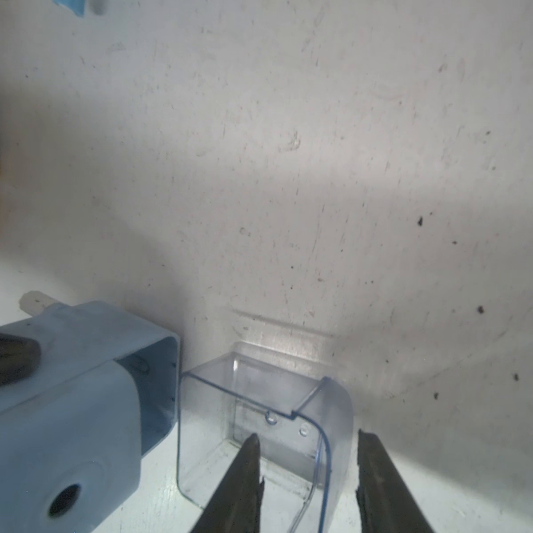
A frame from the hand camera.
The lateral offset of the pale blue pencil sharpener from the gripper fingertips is 8 cm to the left.
